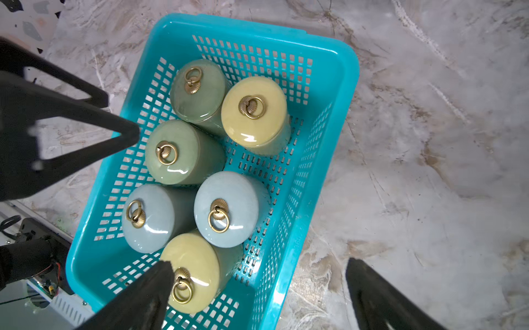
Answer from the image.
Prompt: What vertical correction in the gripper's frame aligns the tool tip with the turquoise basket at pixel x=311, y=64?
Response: Shift 88 mm up.

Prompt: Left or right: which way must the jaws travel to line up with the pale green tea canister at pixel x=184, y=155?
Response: Hmm, left.

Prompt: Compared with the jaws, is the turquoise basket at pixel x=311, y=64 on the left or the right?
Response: I'm going with right.

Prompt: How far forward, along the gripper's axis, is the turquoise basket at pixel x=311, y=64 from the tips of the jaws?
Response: 172 mm along the approach axis.

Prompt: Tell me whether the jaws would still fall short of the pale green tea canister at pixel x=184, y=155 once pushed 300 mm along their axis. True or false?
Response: False

